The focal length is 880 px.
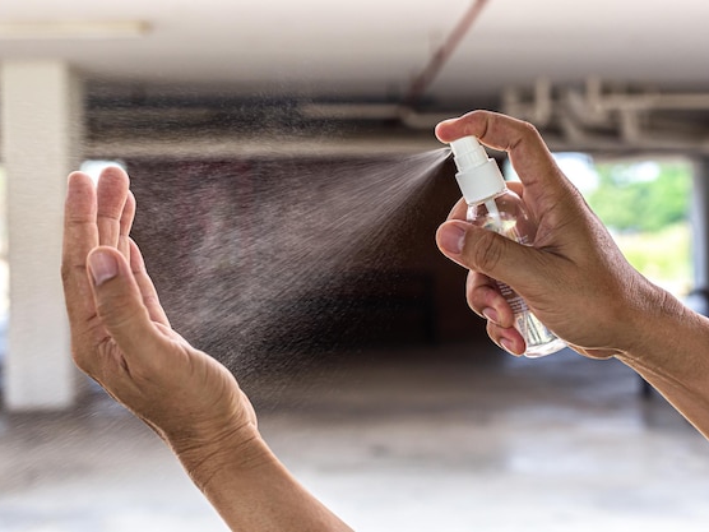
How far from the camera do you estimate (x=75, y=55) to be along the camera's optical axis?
4043 millimetres

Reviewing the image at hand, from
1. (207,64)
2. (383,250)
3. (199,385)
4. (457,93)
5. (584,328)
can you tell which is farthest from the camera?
(457,93)

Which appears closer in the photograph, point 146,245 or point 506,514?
point 146,245

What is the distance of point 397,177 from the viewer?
888 millimetres

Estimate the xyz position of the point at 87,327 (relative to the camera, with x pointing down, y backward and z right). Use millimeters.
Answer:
(30, -437, -133)

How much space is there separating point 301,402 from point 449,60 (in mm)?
2049

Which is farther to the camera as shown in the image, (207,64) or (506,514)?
(207,64)

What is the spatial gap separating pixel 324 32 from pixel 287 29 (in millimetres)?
204

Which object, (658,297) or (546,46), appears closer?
(658,297)

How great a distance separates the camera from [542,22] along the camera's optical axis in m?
3.91

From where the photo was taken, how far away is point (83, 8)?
341cm

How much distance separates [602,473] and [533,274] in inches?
117

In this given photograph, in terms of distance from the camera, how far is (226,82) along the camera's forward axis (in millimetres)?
4473

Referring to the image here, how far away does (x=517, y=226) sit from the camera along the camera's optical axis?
0.62 m

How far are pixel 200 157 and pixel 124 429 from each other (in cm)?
282

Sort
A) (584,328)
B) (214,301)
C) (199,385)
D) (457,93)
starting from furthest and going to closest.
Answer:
1. (457,93)
2. (214,301)
3. (584,328)
4. (199,385)

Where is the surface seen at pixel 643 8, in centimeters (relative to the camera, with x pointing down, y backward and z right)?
(-110, -374, 123)

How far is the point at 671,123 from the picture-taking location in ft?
23.5

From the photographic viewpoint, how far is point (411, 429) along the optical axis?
4137 millimetres

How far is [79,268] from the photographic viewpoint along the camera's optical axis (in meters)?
0.44

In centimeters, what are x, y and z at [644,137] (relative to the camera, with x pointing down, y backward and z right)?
(-98, -668, 220)

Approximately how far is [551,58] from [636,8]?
1055mm

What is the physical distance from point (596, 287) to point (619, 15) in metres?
3.62
